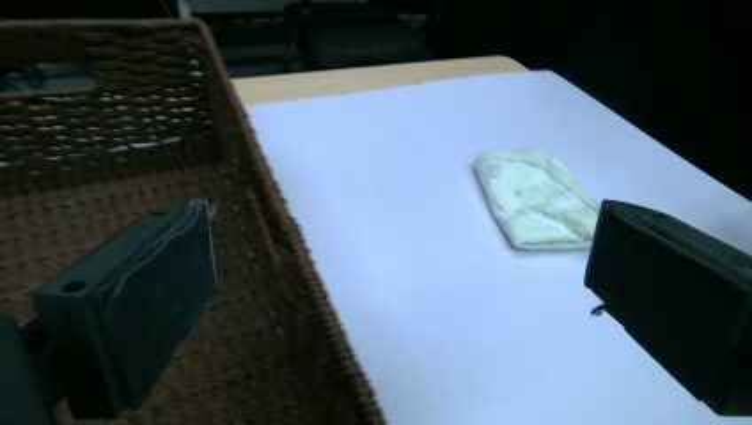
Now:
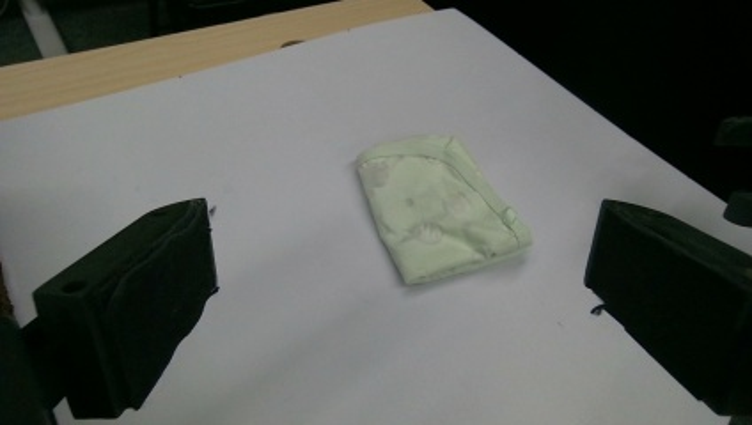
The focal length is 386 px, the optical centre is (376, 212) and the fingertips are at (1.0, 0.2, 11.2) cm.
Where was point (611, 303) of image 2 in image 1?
[686, 135]
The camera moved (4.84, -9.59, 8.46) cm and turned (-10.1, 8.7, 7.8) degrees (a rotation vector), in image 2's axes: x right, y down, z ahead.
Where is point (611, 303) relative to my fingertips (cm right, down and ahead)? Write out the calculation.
Match in image 1: (686, 135)
Lens distortion: small
Corrected for the turn = (686, 135) rotated by (10.1, -8.7, -7.8) degrees = (597, 36)
Disparity in y = 36 - 303 = -267 px
Pixels from centre = 36 - 212 = -176 px
Depth = (focal length * move down - pixels from centre * move ahead) / disparity = (386 * (-9.59) - (-176) * 8.46) / (-267) = (-3701.74 - (-1488.96)) / (-267) = -2212.78 / (-267) = 8.3 cm
Right of the camera = (x - centre x) * depth / focal length = (611 - 376) * 8.3 / 386 = 5.1 cm
Down from the camera = (y - centre y) * depth / focal length = (303 - 212) * 8.3 / 386 = 2.0 cm
Offset = (right, down, depth) - fingertips = (5.1, 2.0, 8.3) - (1.0, 0.2, 11.2) = (4.1, 1.8, -2.9) cm
Between the fingers? maybe
